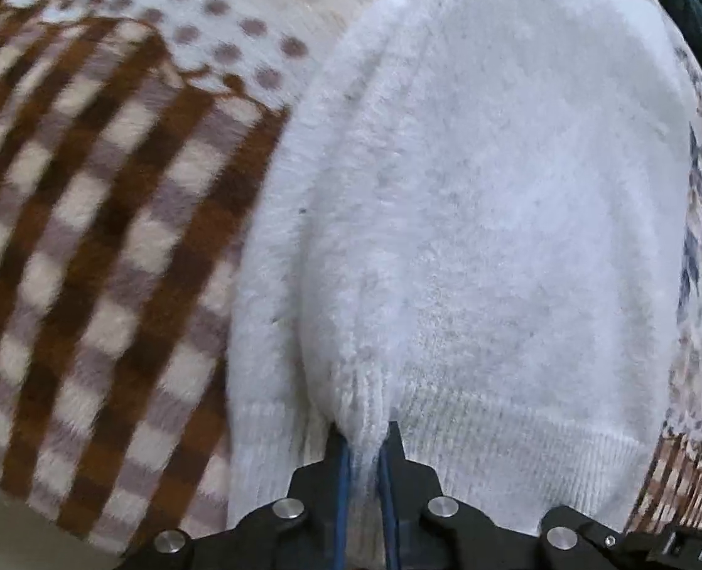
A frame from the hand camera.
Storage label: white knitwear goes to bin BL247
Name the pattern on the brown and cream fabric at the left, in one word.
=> Checkered
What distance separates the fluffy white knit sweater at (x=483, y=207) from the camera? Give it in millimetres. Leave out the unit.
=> 150
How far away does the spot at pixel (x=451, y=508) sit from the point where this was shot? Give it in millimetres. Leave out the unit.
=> 71
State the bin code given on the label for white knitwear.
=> Bin BL247
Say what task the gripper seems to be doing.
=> Folding or moving a garment
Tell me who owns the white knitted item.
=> The photo can't show who owns it.
